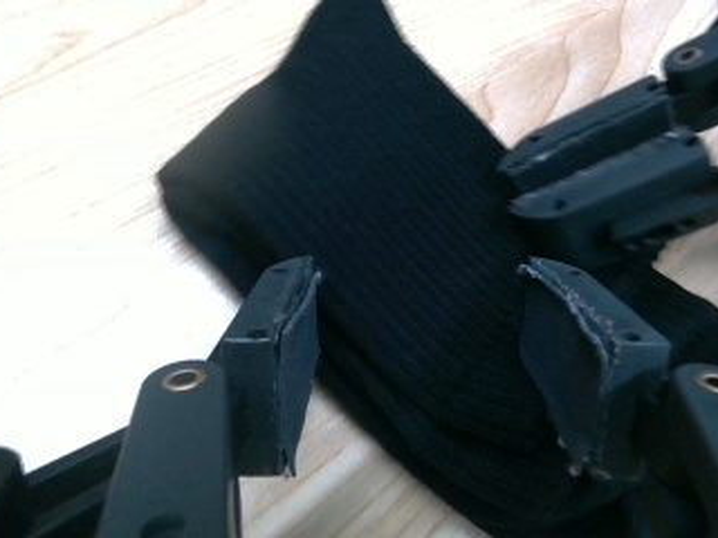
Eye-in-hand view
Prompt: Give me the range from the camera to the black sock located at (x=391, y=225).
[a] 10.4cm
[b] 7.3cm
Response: a

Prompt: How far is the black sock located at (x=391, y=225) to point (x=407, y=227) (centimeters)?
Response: 0.3cm

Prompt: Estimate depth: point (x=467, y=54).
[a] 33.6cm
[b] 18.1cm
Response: b

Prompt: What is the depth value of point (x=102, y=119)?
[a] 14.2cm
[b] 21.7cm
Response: a

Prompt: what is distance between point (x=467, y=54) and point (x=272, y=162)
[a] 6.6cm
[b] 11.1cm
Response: b

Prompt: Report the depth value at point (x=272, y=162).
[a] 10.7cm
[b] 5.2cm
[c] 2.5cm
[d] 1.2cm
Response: a

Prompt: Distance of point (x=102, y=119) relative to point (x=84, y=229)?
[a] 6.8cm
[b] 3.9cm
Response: b

